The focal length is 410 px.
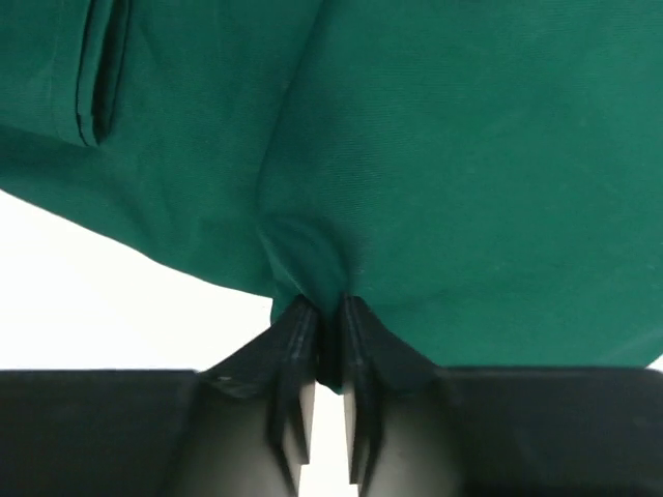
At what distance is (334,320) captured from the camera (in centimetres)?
12.9

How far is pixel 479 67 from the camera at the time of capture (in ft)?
0.421

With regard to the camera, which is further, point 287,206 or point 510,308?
point 510,308

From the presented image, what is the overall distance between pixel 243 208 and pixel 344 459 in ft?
0.724

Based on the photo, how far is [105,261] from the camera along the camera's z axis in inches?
7.22

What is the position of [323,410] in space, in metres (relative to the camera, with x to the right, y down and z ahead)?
(-0.004, 0.105, 0.261)

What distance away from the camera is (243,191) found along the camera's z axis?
0.154 meters

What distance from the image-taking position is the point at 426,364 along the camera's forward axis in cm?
8.2

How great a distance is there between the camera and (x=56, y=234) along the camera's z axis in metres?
0.173

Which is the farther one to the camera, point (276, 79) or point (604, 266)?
point (604, 266)

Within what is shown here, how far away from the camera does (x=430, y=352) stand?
17.8 centimetres

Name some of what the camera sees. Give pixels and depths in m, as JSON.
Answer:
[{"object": "woven green cloth wrap", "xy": [456, 177], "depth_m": 0.146}]

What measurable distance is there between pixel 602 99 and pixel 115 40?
166 mm

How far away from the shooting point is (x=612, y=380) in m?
0.033

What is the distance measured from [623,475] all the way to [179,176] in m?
0.152

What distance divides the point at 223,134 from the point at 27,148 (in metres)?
0.072

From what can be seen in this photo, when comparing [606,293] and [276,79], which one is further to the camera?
[606,293]

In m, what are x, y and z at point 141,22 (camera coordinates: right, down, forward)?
(-0.062, -0.074, 0.133)
